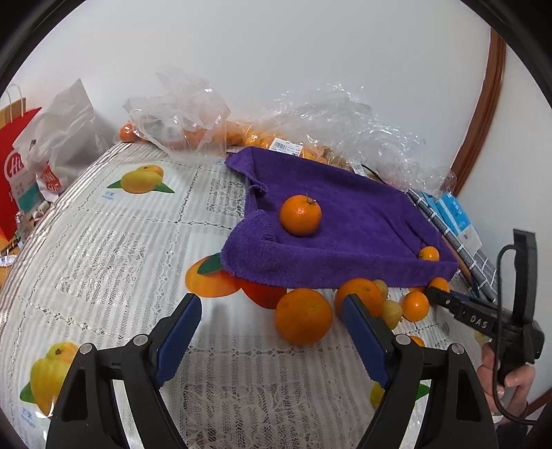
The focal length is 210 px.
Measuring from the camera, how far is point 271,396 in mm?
106

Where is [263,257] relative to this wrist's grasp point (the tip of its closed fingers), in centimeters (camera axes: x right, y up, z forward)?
(-0.6, 2.2, 2.2)

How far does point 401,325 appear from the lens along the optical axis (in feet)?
0.571

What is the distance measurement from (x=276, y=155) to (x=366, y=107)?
32.2cm

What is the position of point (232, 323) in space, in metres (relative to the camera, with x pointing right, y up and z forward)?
(-0.028, -0.058, 0.138)

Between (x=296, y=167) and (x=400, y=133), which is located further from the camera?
(x=400, y=133)

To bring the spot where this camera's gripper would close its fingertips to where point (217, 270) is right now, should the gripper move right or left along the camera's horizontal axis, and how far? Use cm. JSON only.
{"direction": "left", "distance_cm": 4.4}

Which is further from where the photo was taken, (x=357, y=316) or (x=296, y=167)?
(x=296, y=167)

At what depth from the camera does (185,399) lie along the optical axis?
8.9 centimetres

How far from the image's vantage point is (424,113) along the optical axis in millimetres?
416

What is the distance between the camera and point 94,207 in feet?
0.552

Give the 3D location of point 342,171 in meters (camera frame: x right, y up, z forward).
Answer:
(0.122, 0.119, 0.341)

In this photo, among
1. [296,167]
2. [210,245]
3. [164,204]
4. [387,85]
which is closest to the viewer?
[210,245]

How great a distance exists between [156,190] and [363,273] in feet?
0.789

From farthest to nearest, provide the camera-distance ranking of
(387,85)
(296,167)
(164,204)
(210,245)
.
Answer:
(387,85)
(296,167)
(164,204)
(210,245)

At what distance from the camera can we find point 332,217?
272mm

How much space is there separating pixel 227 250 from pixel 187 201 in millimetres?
98

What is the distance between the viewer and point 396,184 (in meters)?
0.425

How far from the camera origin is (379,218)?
1.052 feet

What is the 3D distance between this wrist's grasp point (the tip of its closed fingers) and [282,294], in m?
0.040

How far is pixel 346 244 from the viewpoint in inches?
9.41

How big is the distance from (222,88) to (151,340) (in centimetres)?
47.1

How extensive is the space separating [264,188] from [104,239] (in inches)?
6.54

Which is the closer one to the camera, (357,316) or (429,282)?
(357,316)

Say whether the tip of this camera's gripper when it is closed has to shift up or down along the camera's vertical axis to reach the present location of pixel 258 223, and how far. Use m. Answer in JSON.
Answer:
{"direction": "up", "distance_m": 0.047}

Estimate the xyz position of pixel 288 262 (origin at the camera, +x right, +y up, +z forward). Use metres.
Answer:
(0.012, -0.017, 0.157)

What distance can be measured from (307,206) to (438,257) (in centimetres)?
21.7
